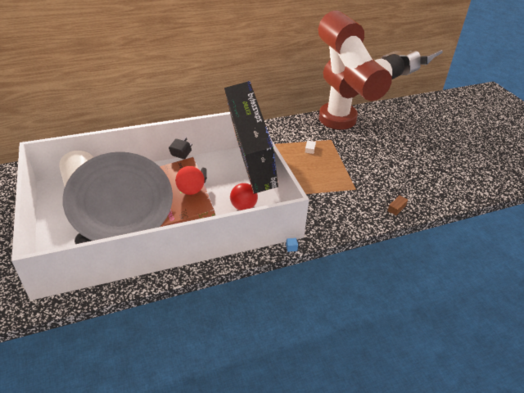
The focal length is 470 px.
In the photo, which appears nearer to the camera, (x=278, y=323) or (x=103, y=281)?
(x=103, y=281)

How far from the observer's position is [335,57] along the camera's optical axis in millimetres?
1343

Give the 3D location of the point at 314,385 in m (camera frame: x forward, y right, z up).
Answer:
(1.569, 0.175, -0.626)

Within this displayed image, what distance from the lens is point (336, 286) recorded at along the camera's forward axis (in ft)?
6.183

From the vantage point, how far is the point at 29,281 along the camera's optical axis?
92.2 centimetres

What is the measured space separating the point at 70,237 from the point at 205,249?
32.4 cm

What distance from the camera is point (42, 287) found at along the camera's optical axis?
0.945 metres

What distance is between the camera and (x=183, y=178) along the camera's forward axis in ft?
3.443

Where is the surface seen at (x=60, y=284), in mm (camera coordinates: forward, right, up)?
(955, -406, -178)

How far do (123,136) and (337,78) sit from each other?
627mm

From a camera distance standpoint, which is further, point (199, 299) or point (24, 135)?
point (199, 299)

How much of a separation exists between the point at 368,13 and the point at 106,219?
119.1cm

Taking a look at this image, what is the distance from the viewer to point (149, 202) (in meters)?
1.071

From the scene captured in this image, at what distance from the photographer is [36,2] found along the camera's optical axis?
129.4cm

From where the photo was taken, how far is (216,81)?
1.639 metres

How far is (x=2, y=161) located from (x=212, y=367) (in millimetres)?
973

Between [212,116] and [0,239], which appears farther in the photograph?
[212,116]
